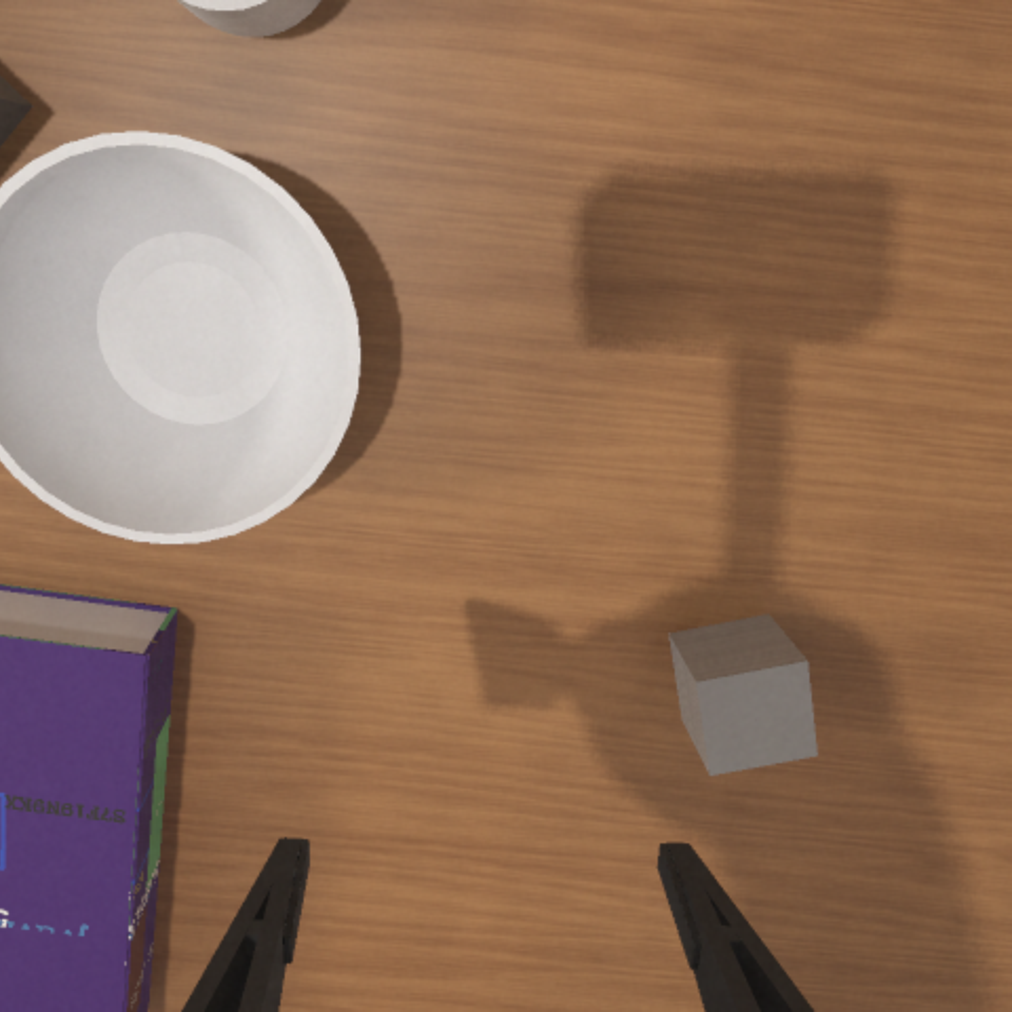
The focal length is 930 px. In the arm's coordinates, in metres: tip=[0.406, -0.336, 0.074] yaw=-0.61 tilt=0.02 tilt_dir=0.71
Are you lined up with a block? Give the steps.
Block: at (743, 694)
Spot straight below the gripper: (455, 532)
Error right in the picture ~ 0.090 m
Error up in the picture ~ -0.040 m
Picture right, in the arm's axes = (cos(yaw), sin(yaw)) = (cos(-0.61), sin(-0.61)) = (0.820, -0.573)
Picture up, in the arm's axes = (-sin(yaw), cos(yaw)) = (0.573, 0.820)
Move = error right * picture right + error up * picture up = 0.090 * (0.820, -0.573) + (-0.040) * (0.573, 0.820) = (0.051, -0.084) m
Target = tip + move = (0.406, -0.336) + (0.051, -0.084) = (0.457, -0.420) m
Length of the move = sqrt(0.051**2 + (-0.084)**2) = 0.098 m
Lined up (within 0.02 m)? 0.098 >= 0.02, so no
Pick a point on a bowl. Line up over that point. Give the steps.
Bowl: at (154, 338)
Spot straight below the gripper: (455, 532)
Error right in the picture ~ -0.095 m
Error up in the picture ~ 0.065 m
Picture right, in the arm's axes = (cos(yaw), sin(yaw)) = (cos(-0.61), sin(-0.61)) = (0.820, -0.573)
Picture up, in the arm's axes = (-sin(yaw), cos(yaw)) = (0.573, 0.820)
Move = error right * picture right + error up * picture up = -0.095 * (0.820, -0.573) + 0.065 * (0.573, 0.820) = (-0.041, 0.108) m
Target = tip + move = (0.406, -0.336) + (-0.041, 0.108) = (0.365, -0.228) m
Length of the move = sqrt((-0.041)**2 + 0.108**2) = 0.116 m
Lined up to begin with (within 0.02 m)? 0.116 >= 0.02, so no
